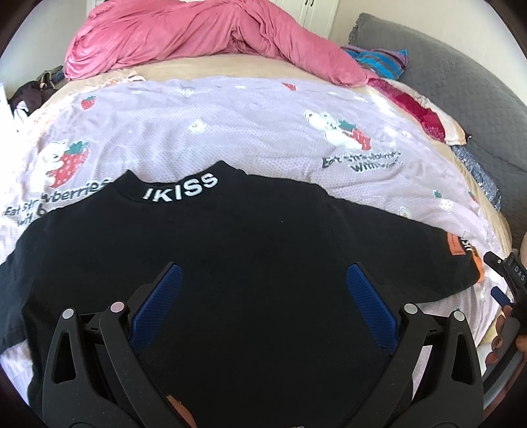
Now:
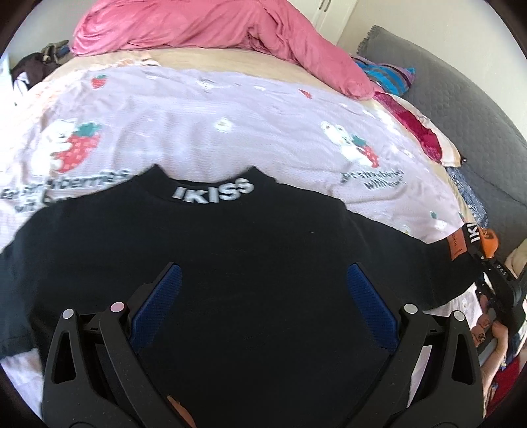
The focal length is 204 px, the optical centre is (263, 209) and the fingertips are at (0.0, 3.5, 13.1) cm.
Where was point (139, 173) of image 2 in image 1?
[114, 180]
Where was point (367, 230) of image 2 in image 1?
[353, 215]
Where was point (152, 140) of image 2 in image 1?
[131, 149]
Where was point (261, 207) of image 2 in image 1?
[232, 199]
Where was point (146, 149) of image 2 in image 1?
[125, 158]
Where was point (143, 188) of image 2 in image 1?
[117, 192]
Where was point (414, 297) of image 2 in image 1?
[415, 286]
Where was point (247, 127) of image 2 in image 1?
[222, 125]
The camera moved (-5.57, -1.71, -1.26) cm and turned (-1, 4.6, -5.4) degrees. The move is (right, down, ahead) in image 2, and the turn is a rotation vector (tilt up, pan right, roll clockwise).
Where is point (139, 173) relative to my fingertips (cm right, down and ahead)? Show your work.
In image 1: (114, 180)
Lens distortion: too large to triangulate
Estimated depth ≈ 20.5 cm
Right of the camera ≈ -14.5 cm
Down from the camera ≈ -4.2 cm
Offset = (right, down, depth) - fingertips = (-14.5, -4.2, 20.5) - (0.0, 3.5, 13.1) = (-14.5, -7.7, 7.4) cm
Between the fingers? no
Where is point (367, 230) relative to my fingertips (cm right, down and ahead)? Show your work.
In image 1: (353, 215)
Lens distortion: too large to triangulate
Estimated depth ≈ 26.8 cm
Right of the camera ≈ 15.1 cm
Down from the camera ≈ 3.0 cm
Offset = (right, down, depth) - fingertips = (15.1, 3.0, 26.8) - (0.0, 3.5, 13.1) = (15.1, -0.5, 13.7) cm
Between the fingers? no
